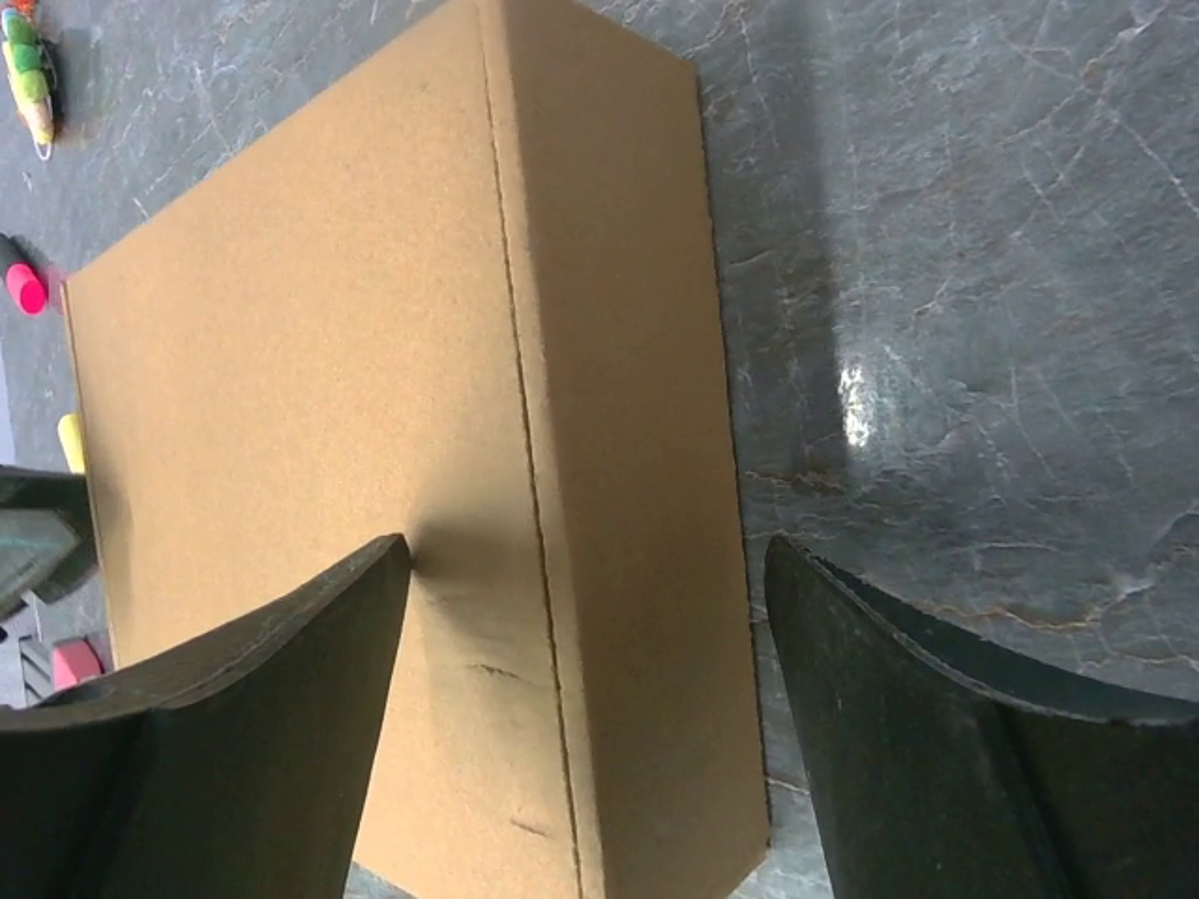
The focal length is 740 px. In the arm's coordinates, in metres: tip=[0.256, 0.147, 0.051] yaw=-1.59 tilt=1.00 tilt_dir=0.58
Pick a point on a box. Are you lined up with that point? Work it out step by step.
Box: pixel (319, 338)
Spot straight below the gripper: (586, 553)
Gap right in the image ≈ -0.058 m
Gap up in the image ≈ 0.045 m
Image right, in the arm's axes = (cos(yaw), sin(yaw)) = (cos(-1.59), sin(-1.59)) = (-0.019, -1.000)
Image up, in the arm's axes = (-sin(yaw), cos(yaw)) = (1.000, -0.019)
Move = gap right × image right + gap up × image up = -0.058 × (-0.019, -1.000) + 0.045 × (1.000, -0.019) = (0.046, 0.057) m
Goal = tip + move = (0.256, 0.147) + (0.046, 0.057) = (0.302, 0.204) m
Length of the move = √(0.046² + 0.057²) = 0.073 m
Lined up (within 0.02 m)? 0.073 ≥ 0.02, so no
